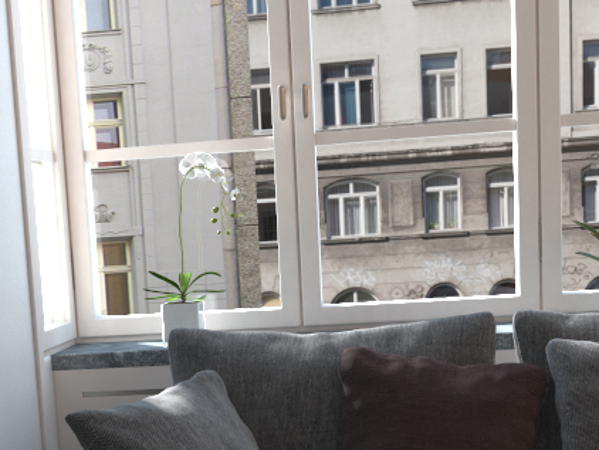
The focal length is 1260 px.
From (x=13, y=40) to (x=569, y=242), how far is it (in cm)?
5487

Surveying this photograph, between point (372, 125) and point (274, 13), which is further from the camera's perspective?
point (372, 125)

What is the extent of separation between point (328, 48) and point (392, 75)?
330cm

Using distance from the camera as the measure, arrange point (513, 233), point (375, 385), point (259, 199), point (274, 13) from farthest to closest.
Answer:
point (259, 199), point (513, 233), point (274, 13), point (375, 385)

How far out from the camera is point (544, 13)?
12.3 ft

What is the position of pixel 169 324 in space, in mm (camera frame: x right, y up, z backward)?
(-365, -277, -3549)

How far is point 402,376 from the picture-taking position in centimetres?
301

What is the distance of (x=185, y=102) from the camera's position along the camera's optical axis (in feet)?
201

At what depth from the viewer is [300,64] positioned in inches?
148

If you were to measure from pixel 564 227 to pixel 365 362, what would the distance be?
5501 centimetres

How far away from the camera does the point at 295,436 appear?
3.04 meters

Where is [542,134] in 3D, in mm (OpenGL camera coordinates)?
(679, 244, -3736)

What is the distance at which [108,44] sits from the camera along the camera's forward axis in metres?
61.9

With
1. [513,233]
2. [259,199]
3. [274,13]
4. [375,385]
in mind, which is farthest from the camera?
[259,199]

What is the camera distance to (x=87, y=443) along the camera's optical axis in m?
2.73

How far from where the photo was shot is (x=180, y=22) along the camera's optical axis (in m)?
61.2

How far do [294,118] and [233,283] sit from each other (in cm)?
5697

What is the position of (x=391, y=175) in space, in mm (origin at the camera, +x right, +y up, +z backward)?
(4136, 2177, -59692)

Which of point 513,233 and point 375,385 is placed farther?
point 513,233

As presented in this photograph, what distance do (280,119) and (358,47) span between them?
187ft

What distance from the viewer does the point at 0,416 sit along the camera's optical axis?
2956 mm

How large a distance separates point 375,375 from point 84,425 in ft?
2.36

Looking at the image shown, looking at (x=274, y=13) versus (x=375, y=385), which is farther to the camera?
(x=274, y=13)
